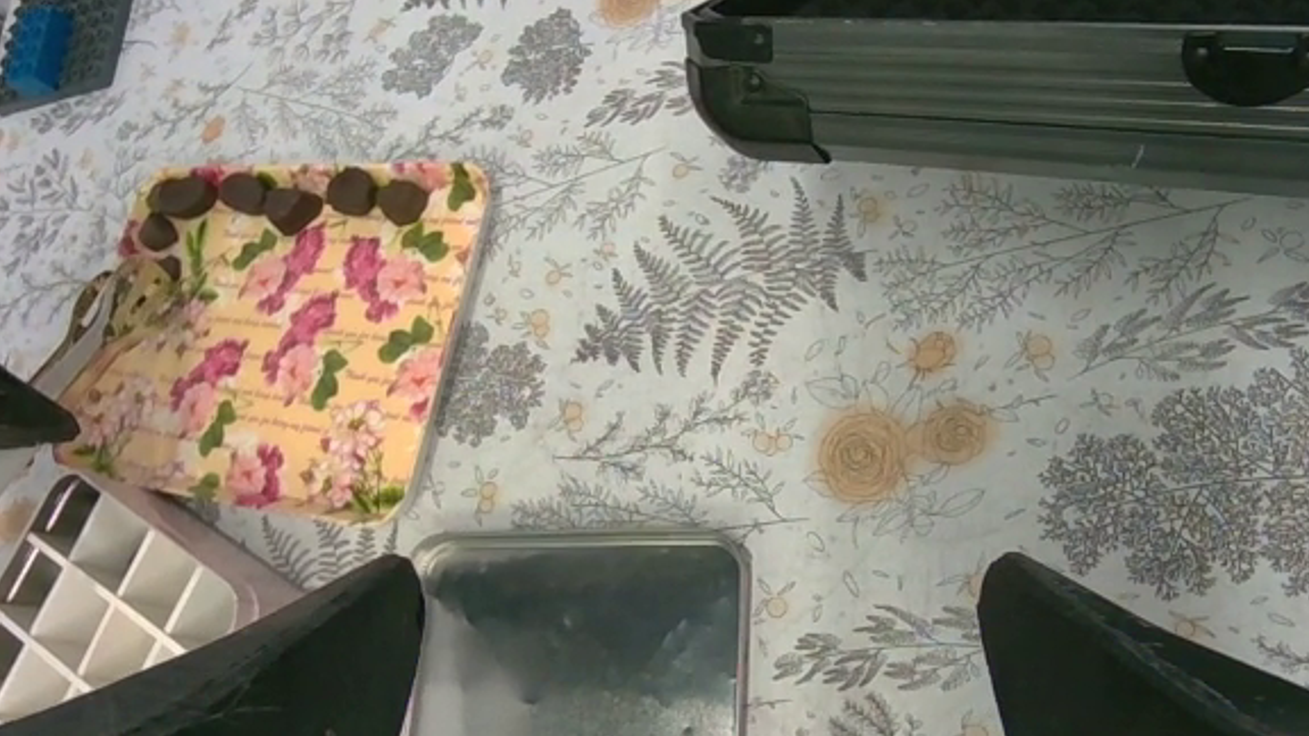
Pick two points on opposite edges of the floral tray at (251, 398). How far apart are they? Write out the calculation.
Real span: about 21.4 cm
Edges: (223, 500), (310, 166)
Span in pixels = sqrt((310 - 223)^2 + (500 - 166)^2) = 345 px
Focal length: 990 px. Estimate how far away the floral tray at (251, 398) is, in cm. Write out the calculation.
Depth = focal length * real span / span in pixels = 990 * 21.4 / 345 = 61.4 cm
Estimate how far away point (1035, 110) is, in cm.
27.6
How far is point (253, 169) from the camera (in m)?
0.63
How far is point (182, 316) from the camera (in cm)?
63.3
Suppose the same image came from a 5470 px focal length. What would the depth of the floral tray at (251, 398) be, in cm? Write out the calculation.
Depth = focal length * real span / span in pixels = 5470 * 21.4 / 345 = 339.3 cm
